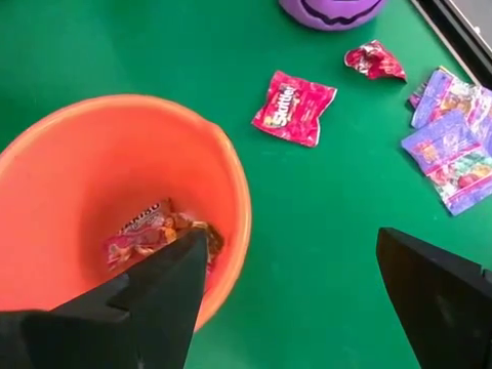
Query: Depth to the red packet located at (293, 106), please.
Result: 36.7 cm
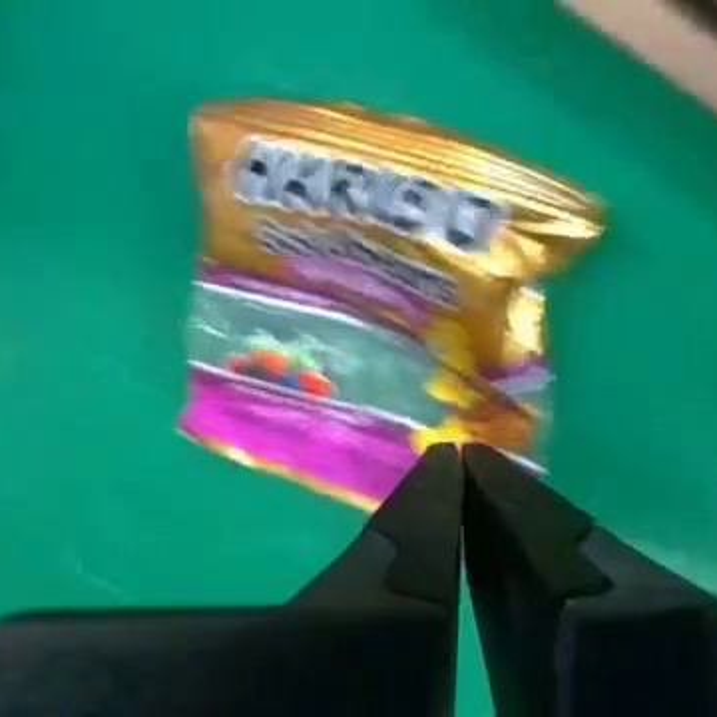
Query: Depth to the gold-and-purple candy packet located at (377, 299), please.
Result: 11.4 cm
